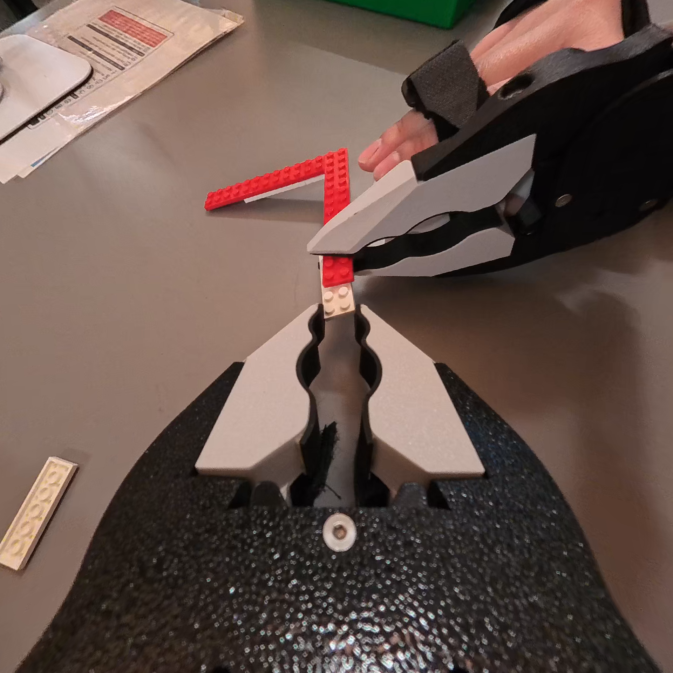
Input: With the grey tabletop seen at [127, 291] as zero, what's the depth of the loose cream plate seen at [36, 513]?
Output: Around -50 millimetres
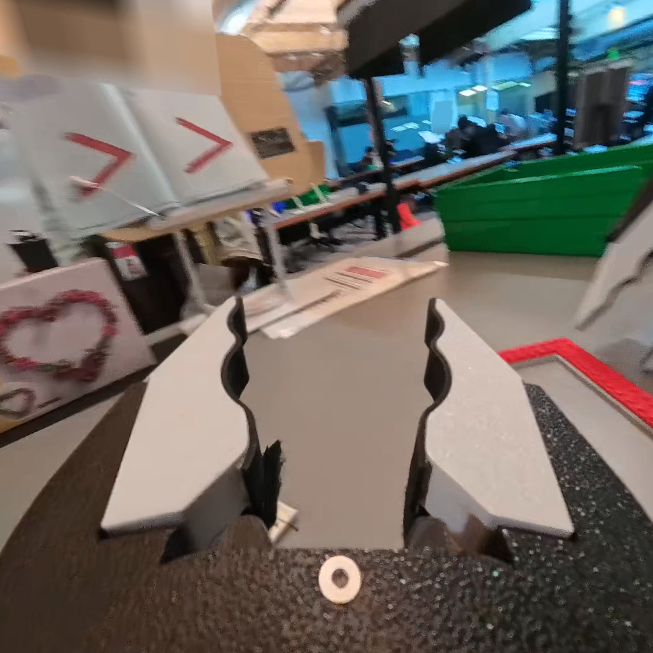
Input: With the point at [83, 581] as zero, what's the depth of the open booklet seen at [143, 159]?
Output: Around 369 millimetres
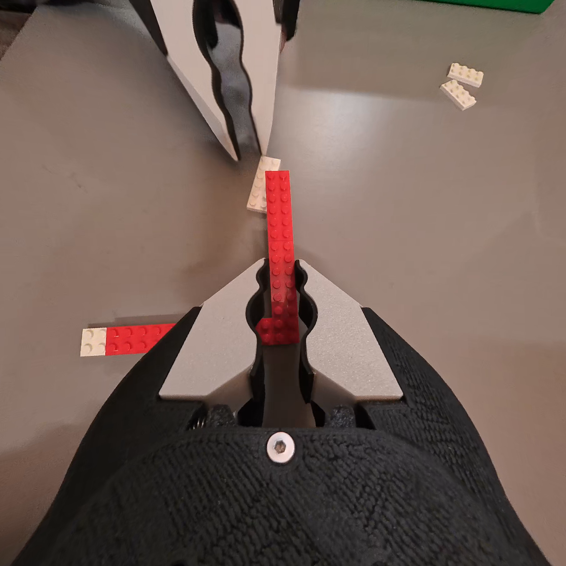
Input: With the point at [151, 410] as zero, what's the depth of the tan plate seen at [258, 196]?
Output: Around 117 millimetres
